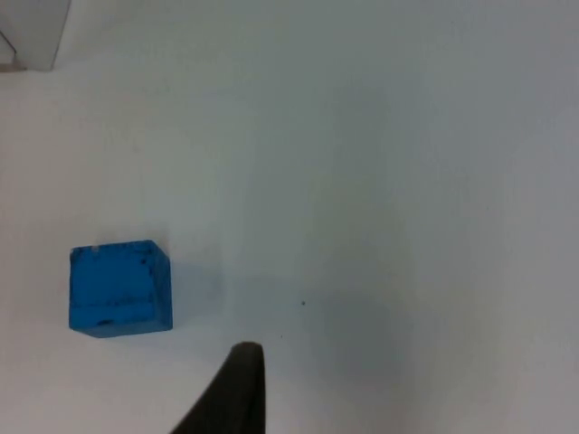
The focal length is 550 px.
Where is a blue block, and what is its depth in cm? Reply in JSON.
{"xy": [119, 280], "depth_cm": 32.9}
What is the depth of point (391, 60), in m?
0.439
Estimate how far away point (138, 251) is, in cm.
33.5
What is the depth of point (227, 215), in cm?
39.6
